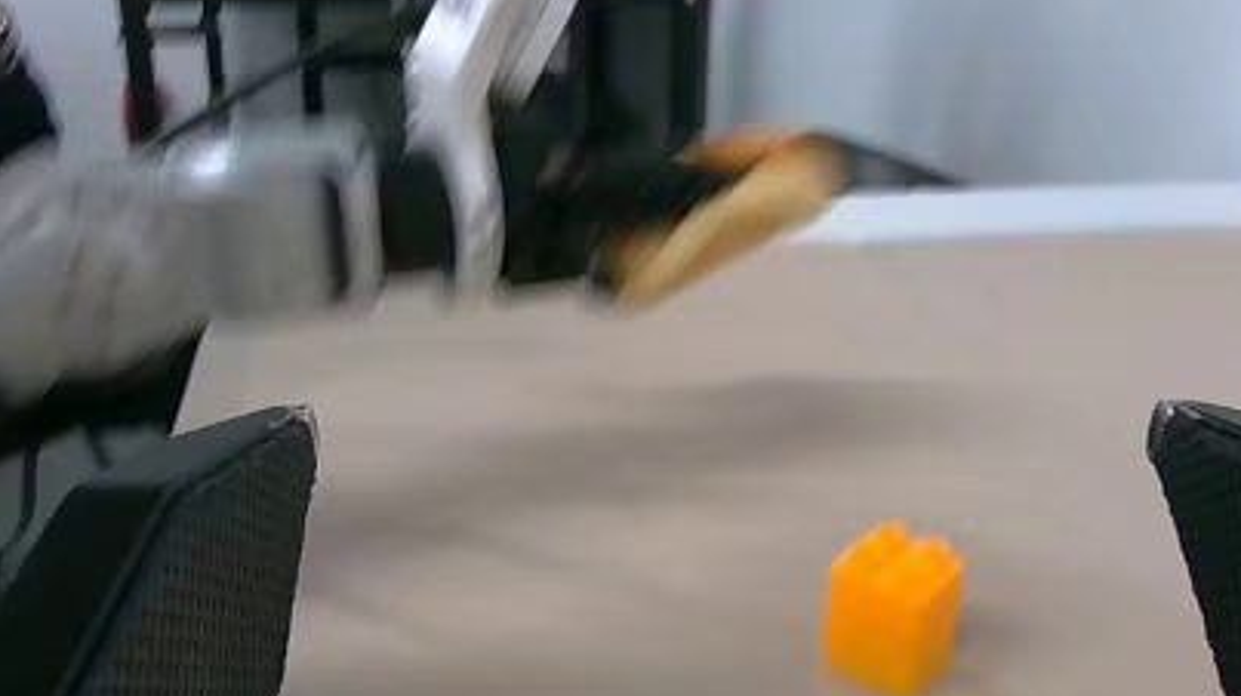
Query: In the real world, how wide is the yellow-orange cube near (897,583)?
A. 2.0 cm B. 4.0 cm
Result: B. 4.0 cm
Query: Looking at this photo, what's the depth of the yellow-orange cube near (897,583)?
A. 8.0 cm B. 35.8 cm C. 16.9 cm
Result: B. 35.8 cm
